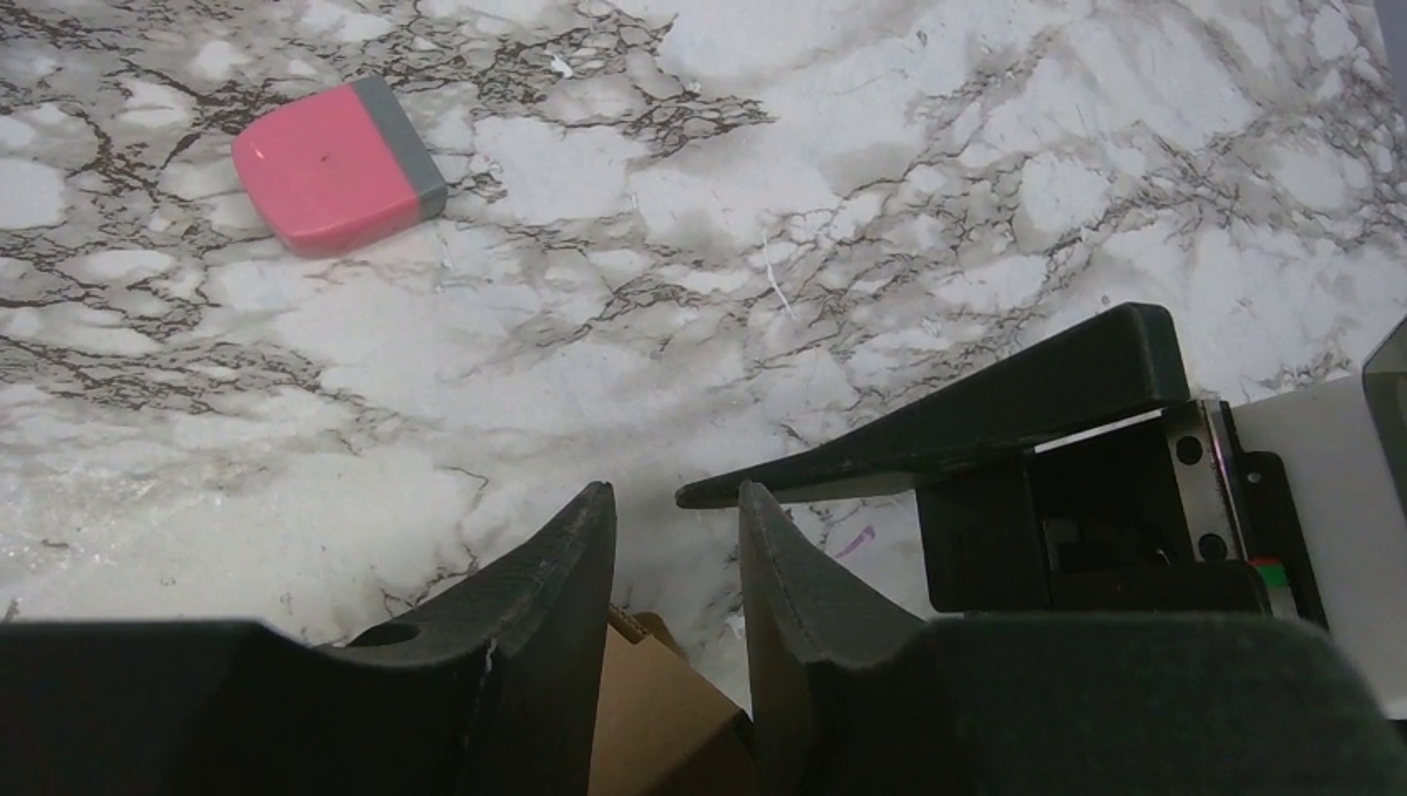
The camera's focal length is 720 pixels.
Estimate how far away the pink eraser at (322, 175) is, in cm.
21.0
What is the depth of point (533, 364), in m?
0.255
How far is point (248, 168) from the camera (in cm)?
20.8
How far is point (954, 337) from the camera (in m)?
0.334
